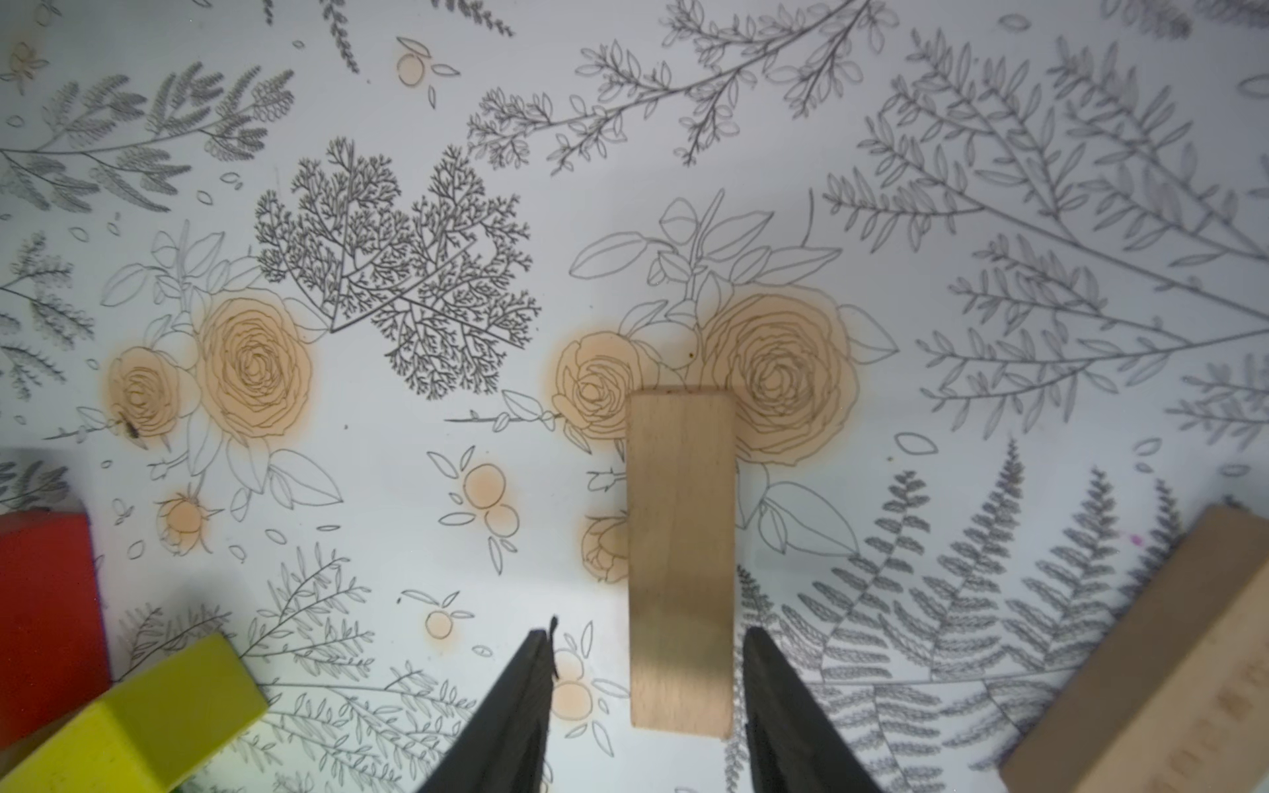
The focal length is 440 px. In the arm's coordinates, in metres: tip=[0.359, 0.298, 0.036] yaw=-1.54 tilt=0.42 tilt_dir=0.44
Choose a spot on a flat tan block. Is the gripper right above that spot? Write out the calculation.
Flat tan block: pixel (679, 550)
Going straight down, the gripper lands at: (651, 625)
Offset right in the image ≈ 0.007 m
Offset up in the image ≈ 0.018 m
Image right, in the arm's axes = (cos(yaw), sin(yaw)) = (cos(-1.54), sin(-1.54)) = (0.031, -1.000)
Image up, in the arm's axes = (-sin(yaw), cos(yaw)) = (1.000, 0.031)
Move = offset right · image right + offset up · image up = 0.007 · (0.031, -1.000) + 0.018 · (1.000, 0.031) = (0.018, -0.006) m
Target = tip + move = (0.359, 0.298) + (0.018, -0.006) = (0.377, 0.292) m
Length of the move = √(0.018² + (-0.006)²) = 0.019 m
Lined up (within 0.02 m)? 0.019 < 0.02, so yes
